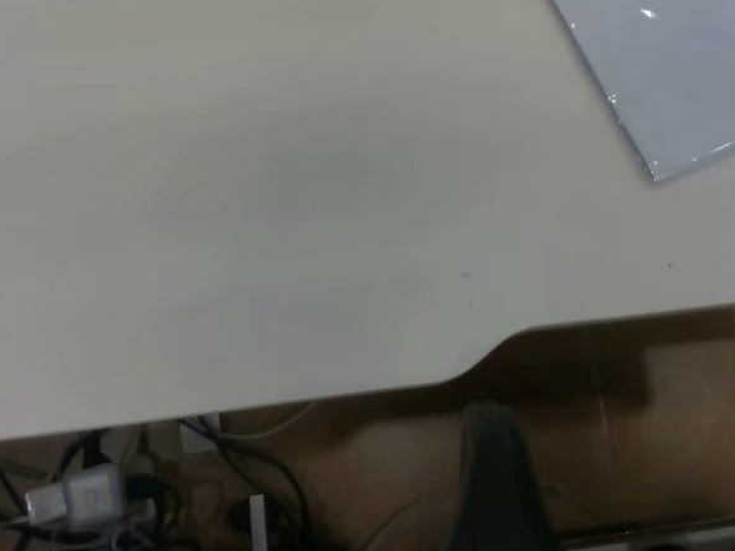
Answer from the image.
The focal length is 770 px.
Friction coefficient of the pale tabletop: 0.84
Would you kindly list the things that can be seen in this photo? There is a pale tabletop, a shiny light-grey flat item, several cables, a white plug-like block and a blurry dark object over a brown floor.
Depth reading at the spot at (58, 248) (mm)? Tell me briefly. The spot at (58, 248) is at a depth of 450 millimetres.
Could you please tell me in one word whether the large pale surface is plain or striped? Plain
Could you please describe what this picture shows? The picture looks down on a pale tabletop with a curved step in its edge, with tangled cables and a brown floor visible beyond it.
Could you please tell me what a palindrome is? A palindrome is a word or phrase that reads the same forwards and backwards.
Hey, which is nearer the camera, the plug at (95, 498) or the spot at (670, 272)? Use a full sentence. In the comparison between the plug at (95, 498) and the spot at (670, 272), the closer to the camera is the spot at (670, 272).
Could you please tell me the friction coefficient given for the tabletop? The friction coefficient given for the tabletop is 0.84.
